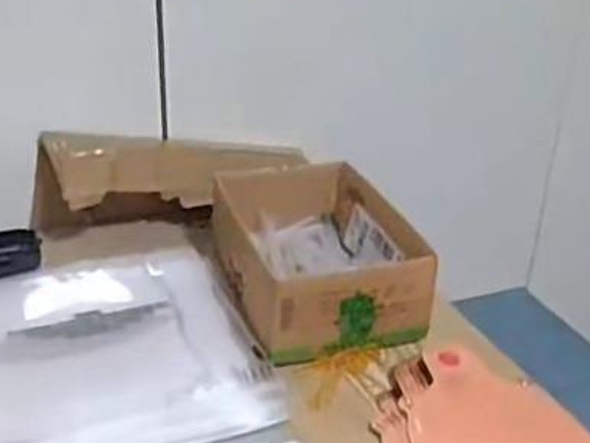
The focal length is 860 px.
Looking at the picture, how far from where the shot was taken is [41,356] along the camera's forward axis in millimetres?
600

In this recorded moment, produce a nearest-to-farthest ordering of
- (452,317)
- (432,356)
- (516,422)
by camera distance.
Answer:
(516,422), (432,356), (452,317)

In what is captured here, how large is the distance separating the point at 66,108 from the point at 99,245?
14.1 centimetres

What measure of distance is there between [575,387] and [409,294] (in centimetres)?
17.7

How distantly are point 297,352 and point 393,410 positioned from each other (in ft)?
0.26

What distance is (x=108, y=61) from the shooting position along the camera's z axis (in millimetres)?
782

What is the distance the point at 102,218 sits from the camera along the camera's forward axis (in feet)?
2.72

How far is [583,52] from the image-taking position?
1.51 m

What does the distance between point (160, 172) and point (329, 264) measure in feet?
0.55

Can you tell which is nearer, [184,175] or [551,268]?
[184,175]

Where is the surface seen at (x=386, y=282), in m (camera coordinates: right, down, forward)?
(0.065, 0.043, 0.604)

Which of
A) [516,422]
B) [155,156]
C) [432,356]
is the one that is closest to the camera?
[516,422]

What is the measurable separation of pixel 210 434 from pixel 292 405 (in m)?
0.06

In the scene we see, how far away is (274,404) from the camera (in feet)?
1.90

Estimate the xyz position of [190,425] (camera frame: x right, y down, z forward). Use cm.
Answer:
(-6.7, 13.2, 55.2)

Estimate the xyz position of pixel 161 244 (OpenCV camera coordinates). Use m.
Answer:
(-0.114, 0.020, 0.741)

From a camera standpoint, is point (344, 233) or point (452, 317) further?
point (344, 233)

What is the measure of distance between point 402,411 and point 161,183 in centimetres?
30.7

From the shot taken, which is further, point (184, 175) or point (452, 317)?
point (184, 175)

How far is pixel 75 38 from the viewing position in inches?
30.33

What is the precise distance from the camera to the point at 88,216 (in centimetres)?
79.6

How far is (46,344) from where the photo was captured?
0.61 meters

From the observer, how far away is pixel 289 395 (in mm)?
587
